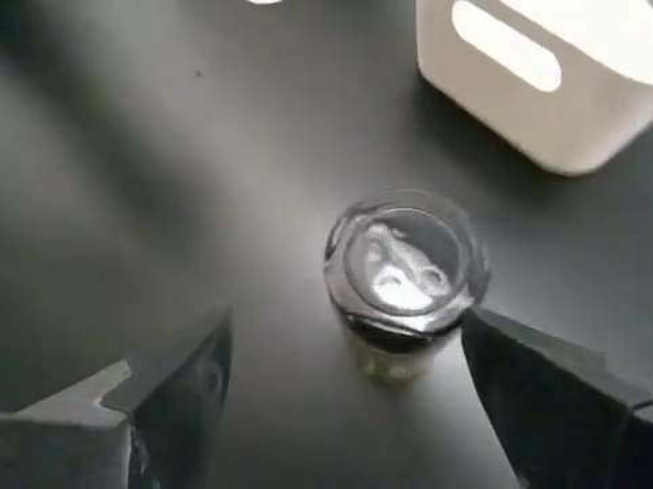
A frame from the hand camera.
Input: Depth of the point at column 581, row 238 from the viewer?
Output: 22.6 centimeters
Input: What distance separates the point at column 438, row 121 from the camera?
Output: 26.3 centimeters
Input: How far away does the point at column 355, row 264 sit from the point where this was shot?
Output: 11.8 centimeters
